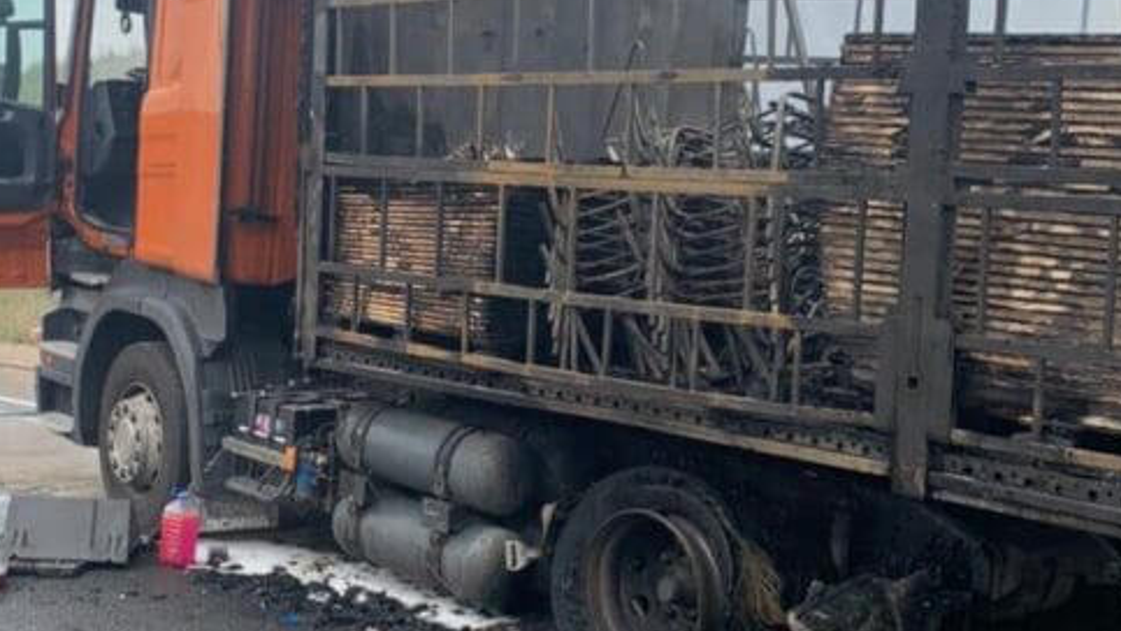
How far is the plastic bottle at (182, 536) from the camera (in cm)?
755.9
